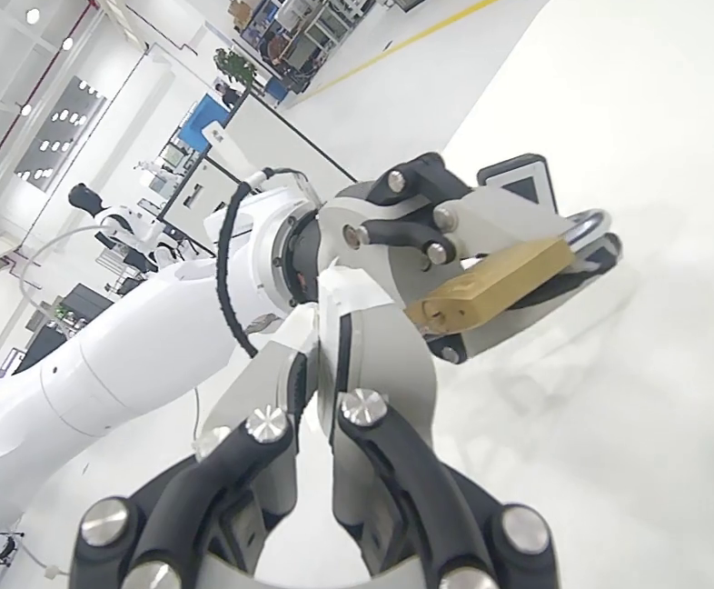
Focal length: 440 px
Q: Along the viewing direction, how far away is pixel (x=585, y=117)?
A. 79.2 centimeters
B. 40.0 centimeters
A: B. 40.0 centimeters
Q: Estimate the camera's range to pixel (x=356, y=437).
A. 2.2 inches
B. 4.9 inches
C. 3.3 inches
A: C. 3.3 inches
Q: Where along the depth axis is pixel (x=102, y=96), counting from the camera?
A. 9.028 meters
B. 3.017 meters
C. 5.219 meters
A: C. 5.219 meters
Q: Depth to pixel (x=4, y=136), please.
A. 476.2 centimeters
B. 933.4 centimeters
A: A. 476.2 centimeters
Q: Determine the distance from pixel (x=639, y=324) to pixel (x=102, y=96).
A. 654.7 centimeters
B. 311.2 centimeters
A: A. 654.7 centimeters
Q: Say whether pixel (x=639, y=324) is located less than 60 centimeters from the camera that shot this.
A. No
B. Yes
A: B. Yes
